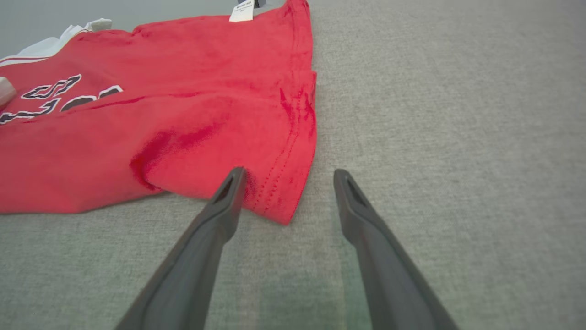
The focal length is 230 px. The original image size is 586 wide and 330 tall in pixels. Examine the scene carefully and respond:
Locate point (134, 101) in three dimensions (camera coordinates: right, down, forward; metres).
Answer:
(-0.109, -0.041, 0.151)

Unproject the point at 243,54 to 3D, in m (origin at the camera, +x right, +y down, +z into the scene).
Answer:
(-0.041, -0.090, 0.187)

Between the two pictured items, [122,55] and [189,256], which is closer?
[189,256]

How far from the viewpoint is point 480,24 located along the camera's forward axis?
0.601 feet

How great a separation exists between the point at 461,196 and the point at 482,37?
5.92 inches

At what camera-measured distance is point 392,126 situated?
0.435 ft

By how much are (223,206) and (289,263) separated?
1.69 inches

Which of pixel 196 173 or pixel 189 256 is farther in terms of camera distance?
pixel 196 173

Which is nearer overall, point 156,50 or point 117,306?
point 117,306

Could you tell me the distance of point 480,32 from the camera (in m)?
0.177

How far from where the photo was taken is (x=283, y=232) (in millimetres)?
108

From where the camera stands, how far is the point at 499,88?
14.0 centimetres

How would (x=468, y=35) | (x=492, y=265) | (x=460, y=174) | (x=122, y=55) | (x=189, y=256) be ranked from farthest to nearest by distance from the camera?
(x=122, y=55) → (x=468, y=35) → (x=460, y=174) → (x=492, y=265) → (x=189, y=256)

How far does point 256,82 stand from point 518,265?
0.564 feet

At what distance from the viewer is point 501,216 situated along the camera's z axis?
0.101 meters

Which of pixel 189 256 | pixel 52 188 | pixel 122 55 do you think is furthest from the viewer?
pixel 122 55

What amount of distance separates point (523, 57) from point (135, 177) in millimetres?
273

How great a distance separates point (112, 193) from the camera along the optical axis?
5.01 inches

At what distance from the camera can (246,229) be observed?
0.112 meters

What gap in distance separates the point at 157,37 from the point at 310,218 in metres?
0.248

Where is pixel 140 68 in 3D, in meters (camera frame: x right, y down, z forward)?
(-0.137, -0.084, 0.198)

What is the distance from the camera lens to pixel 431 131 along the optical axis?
12.8 cm

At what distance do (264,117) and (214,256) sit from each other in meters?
0.087
